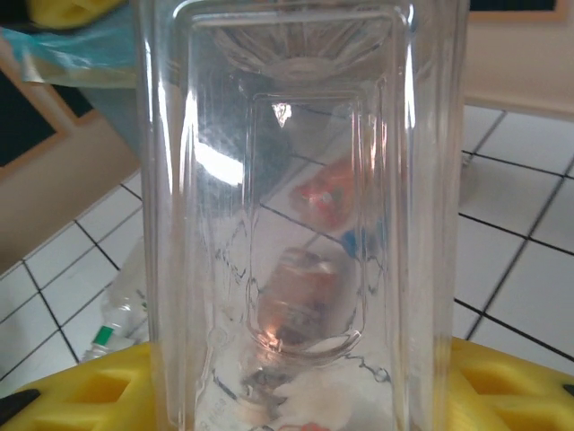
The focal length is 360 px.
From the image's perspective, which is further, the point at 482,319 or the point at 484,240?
the point at 484,240

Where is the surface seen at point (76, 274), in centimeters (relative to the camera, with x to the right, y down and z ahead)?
(-31.2, 8.2, 52.2)

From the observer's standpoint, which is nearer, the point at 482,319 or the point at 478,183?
the point at 482,319

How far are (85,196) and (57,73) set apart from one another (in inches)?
16.89

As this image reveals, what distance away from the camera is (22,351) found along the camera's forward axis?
1.482 feet

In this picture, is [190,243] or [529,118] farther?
[529,118]

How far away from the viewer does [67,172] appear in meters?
0.659

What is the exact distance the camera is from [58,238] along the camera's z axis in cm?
59.9

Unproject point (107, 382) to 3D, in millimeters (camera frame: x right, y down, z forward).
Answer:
(-36, 33, 71)

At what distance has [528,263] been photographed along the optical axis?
338 millimetres

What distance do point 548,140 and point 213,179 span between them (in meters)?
0.499

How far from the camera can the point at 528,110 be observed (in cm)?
48.1

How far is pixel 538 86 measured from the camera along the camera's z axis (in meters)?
0.477

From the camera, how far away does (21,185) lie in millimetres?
615

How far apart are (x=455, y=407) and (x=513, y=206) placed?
393 millimetres

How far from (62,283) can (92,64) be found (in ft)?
1.129

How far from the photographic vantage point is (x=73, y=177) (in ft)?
2.195

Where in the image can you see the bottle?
[287,206]
